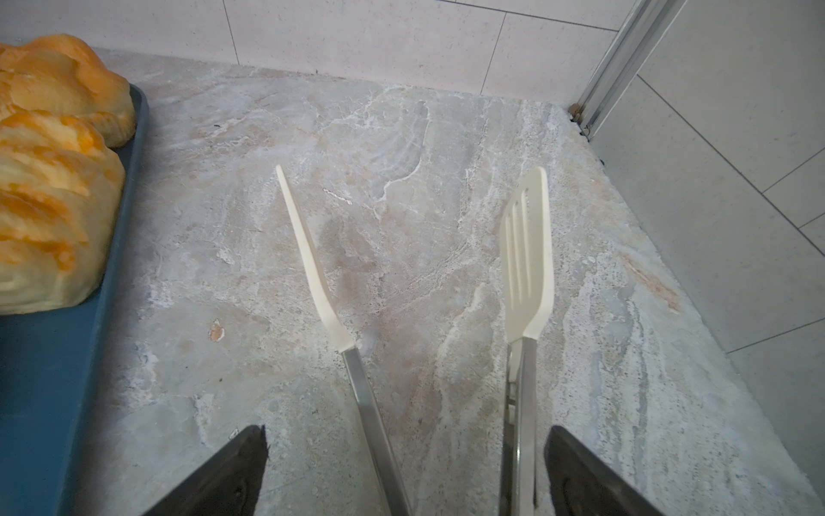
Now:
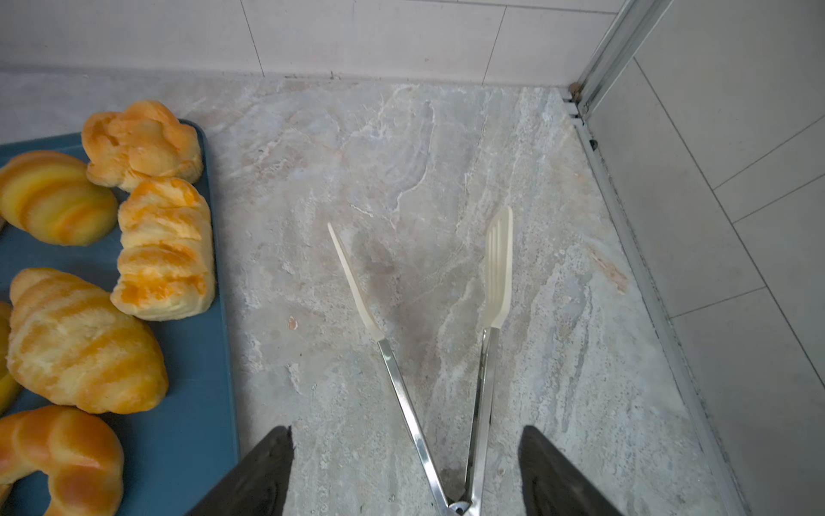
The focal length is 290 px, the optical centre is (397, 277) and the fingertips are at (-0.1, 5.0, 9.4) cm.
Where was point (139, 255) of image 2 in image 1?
out of view
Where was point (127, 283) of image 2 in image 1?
out of view
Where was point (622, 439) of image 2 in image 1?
out of view
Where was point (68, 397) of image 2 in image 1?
out of view
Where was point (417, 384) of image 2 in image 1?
[405, 433]
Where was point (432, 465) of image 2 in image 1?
out of view
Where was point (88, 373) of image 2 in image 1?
out of view
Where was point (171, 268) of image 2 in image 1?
[11, 220]
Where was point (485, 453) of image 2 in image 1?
out of view
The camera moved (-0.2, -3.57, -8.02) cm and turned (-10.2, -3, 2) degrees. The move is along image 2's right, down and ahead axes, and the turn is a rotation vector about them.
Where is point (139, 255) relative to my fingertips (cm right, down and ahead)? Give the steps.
In image 1: out of view, so can't triangulate
Depth by eye ≈ 20.9 cm
Right of the camera = (x − centre x) × depth / focal length = (139 − 397) × 20.9 / 290 = -18.6 cm
Down from the camera = (y − centre y) × depth / focal length = (255 − 277) × 20.9 / 290 = -1.6 cm
From the fingertips = (right, down, depth) − fingertips = (-18.6, -1.6, 20.9) − (-0.1, 5.0, 9.4) = (-18.5, -6.6, 11.5) cm
Is that point where the fingertips would close? no
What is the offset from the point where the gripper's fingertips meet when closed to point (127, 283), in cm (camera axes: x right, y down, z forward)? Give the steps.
In image 1: out of view, so can't triangulate
Depth by eye ≈ 20.9 cm
Right of the camera ≈ -19.5 cm
Down from the camera ≈ 0.2 cm
From the fingertips = (right, down, depth) − fingertips = (-19.5, 0.2, 20.9) − (-0.1, 5.0, 9.4) = (-19.4, -4.8, 11.5) cm
Is that point where the fingertips would close? no
